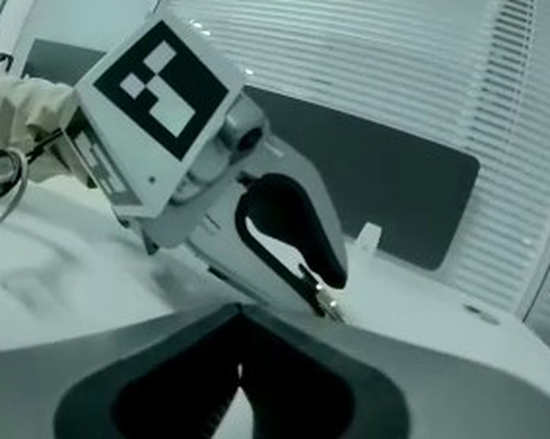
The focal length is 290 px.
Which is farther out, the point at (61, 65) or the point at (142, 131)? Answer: the point at (61, 65)
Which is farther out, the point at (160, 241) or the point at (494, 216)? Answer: the point at (494, 216)
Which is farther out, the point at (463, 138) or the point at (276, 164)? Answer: the point at (463, 138)
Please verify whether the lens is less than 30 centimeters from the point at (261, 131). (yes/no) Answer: yes
